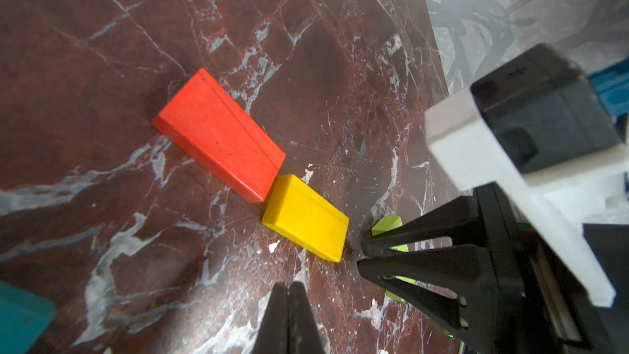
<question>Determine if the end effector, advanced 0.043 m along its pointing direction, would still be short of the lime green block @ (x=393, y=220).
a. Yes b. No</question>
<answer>a</answer>
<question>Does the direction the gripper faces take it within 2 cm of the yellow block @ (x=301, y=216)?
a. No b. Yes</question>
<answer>b</answer>
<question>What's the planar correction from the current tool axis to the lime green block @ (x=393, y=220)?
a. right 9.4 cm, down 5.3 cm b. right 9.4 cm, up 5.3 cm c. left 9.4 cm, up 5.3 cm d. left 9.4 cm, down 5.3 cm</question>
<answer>a</answer>
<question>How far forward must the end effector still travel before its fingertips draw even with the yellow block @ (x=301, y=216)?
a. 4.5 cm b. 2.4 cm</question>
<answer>a</answer>
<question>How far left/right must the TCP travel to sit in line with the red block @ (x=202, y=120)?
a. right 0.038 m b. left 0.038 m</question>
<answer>b</answer>
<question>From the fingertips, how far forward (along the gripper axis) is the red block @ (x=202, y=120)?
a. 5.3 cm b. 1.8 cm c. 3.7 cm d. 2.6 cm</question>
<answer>c</answer>
